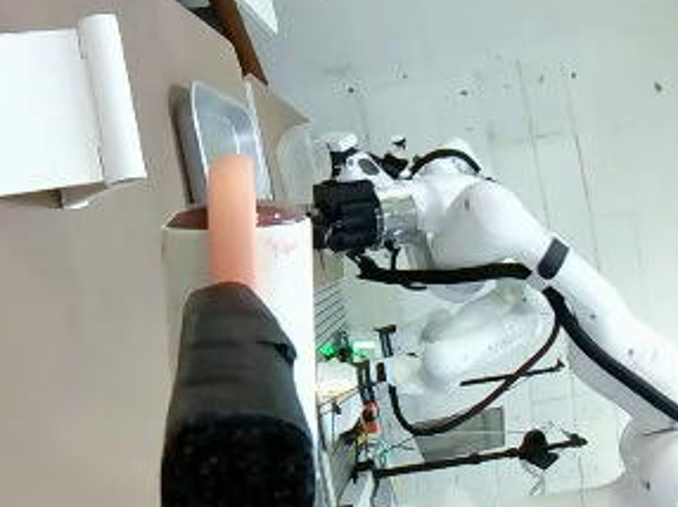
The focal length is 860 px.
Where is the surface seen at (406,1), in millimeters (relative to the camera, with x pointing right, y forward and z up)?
(336, 3865, 1160)

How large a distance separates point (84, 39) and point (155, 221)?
1.015 feet

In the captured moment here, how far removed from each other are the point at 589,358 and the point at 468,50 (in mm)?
3064

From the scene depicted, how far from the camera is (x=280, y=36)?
4.03 meters

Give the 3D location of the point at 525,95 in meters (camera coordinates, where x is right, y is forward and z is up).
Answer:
(0.849, 3.801, 0.713)

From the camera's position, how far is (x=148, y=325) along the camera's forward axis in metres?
0.73

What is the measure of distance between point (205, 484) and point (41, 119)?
0.46 metres

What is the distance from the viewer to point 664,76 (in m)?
3.64

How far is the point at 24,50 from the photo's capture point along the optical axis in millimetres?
501

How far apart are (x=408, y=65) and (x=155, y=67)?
10.291 feet

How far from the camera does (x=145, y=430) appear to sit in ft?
2.23

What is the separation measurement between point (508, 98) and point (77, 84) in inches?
136.96

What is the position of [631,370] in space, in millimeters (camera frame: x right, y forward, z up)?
(341, 952, -126)

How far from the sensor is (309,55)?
4.01 m

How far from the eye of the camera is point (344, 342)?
113.24 inches

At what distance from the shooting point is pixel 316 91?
401.8 centimetres

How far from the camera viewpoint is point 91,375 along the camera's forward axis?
1.960 feet

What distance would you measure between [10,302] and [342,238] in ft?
1.97
